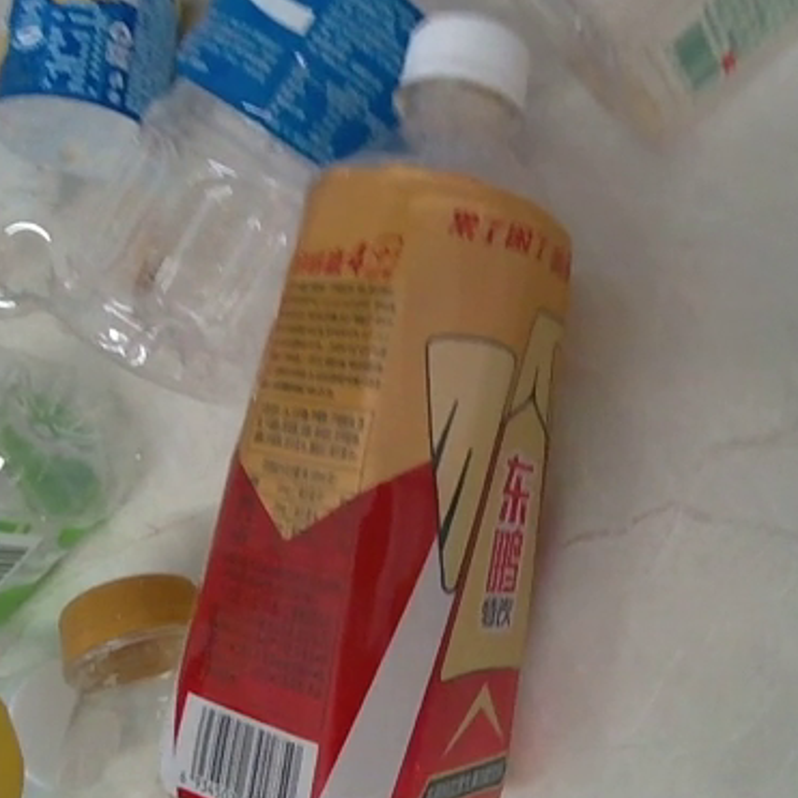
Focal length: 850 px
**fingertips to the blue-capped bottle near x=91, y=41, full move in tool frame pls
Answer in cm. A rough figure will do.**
11 cm left, 6 cm up, 22 cm forward.

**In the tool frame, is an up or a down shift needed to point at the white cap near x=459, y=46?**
Up.

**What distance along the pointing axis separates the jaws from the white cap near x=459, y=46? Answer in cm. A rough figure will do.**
Approximately 14 cm.

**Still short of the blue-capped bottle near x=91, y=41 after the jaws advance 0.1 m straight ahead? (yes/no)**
Yes.

